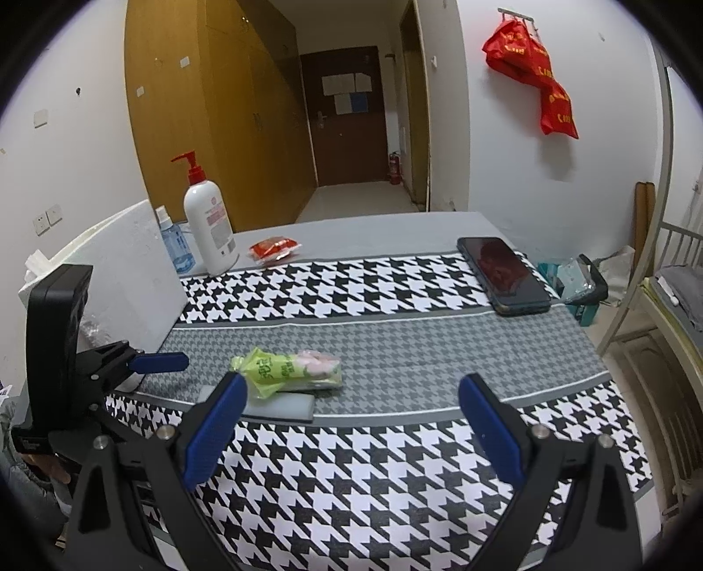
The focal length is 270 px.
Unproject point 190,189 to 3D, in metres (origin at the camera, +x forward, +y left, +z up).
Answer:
(0.314, 0.234, 0.158)

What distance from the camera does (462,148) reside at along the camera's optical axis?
3.610 feet

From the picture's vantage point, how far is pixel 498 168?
1029 mm

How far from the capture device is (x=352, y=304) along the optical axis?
0.972 feet

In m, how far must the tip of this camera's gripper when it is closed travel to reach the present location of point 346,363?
0.106

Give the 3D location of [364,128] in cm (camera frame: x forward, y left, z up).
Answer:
(310.9, -17.1, 230.7)

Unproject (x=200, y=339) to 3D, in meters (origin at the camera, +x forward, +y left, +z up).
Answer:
(0.275, 0.176, -0.047)

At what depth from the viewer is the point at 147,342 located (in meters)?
0.244

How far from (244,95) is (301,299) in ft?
6.147

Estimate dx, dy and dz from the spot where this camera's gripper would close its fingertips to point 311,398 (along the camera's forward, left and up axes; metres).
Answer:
(0.065, 0.032, -0.039)

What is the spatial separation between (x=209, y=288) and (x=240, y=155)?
1495 millimetres

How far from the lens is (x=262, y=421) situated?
0.627 feet

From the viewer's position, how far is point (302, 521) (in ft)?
0.415

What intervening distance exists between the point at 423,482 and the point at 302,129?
357.0 centimetres

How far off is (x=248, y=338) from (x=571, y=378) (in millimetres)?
324

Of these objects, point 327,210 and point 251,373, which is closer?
point 251,373

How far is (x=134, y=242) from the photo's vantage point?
226mm

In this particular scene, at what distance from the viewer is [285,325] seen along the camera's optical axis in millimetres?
279

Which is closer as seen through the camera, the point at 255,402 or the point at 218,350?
the point at 255,402

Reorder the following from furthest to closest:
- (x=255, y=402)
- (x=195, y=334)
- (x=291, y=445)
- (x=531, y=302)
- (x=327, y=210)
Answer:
1. (x=327, y=210)
2. (x=195, y=334)
3. (x=531, y=302)
4. (x=255, y=402)
5. (x=291, y=445)

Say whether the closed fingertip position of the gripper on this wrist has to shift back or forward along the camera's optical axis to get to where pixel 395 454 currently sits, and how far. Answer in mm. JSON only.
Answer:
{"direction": "forward", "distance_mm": 32}

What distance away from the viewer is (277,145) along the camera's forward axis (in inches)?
80.87

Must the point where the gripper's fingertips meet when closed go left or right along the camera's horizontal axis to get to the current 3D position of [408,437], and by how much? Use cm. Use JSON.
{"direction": "right", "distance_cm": 3.9}

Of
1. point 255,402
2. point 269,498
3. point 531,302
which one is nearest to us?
point 269,498

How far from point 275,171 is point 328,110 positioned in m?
1.753

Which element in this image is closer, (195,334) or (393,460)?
(393,460)

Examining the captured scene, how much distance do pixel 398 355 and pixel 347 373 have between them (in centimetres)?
4.8
